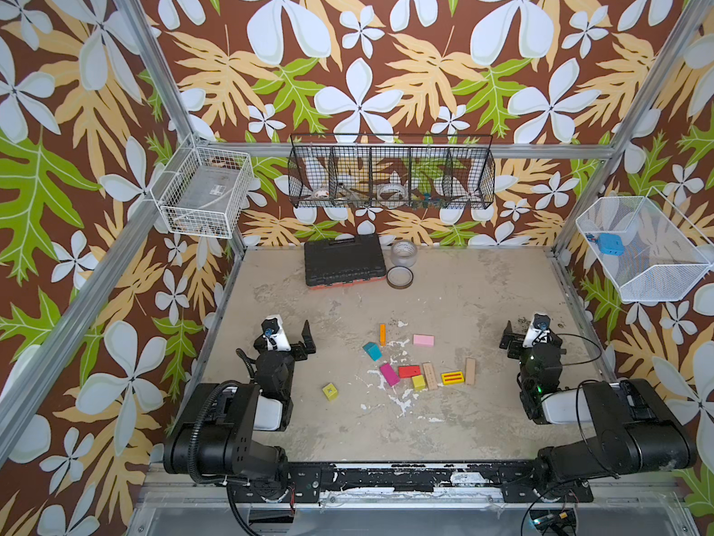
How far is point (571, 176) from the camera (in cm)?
104.1
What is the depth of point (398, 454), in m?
0.801
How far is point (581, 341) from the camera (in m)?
1.002
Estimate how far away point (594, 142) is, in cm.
94.8
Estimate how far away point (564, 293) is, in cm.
112.6
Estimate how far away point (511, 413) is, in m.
0.860
